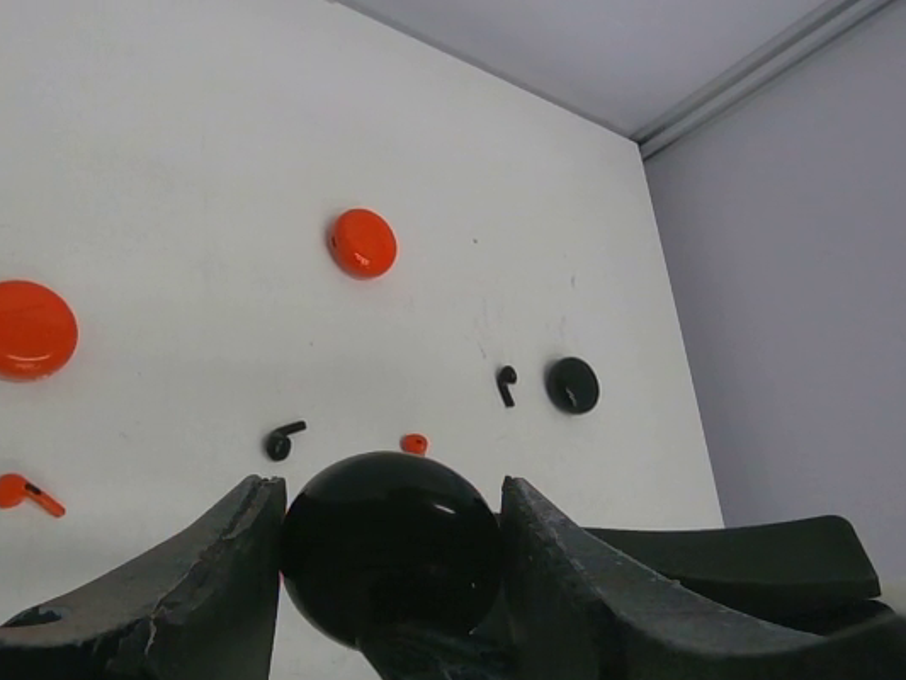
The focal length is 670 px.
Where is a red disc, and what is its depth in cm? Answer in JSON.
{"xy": [21, 328], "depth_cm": 31.6}
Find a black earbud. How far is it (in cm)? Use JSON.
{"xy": [277, 444], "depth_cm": 38.8}
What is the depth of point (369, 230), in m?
0.458
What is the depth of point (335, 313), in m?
0.445
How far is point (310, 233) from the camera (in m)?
0.451
